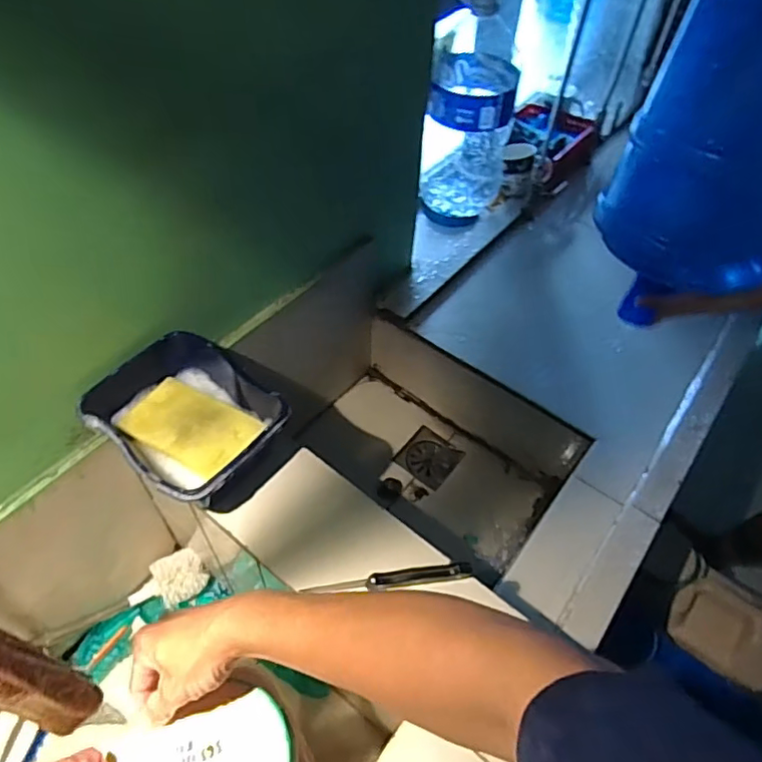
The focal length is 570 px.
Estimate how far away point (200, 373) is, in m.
0.63
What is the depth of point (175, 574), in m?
0.88
